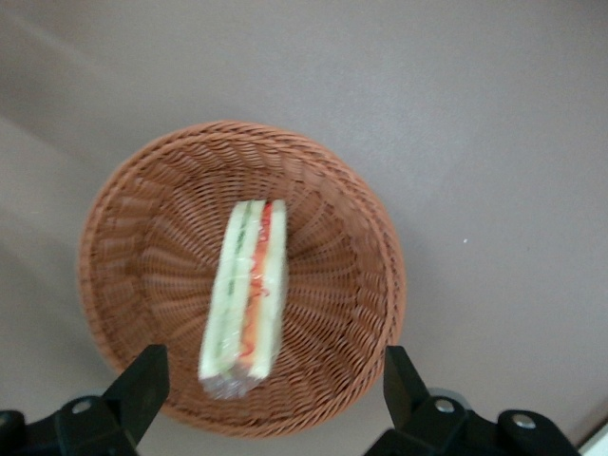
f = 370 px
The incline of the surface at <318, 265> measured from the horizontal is 10°.
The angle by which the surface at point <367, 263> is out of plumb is 28°.
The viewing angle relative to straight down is 12°.
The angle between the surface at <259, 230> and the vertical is 49°.
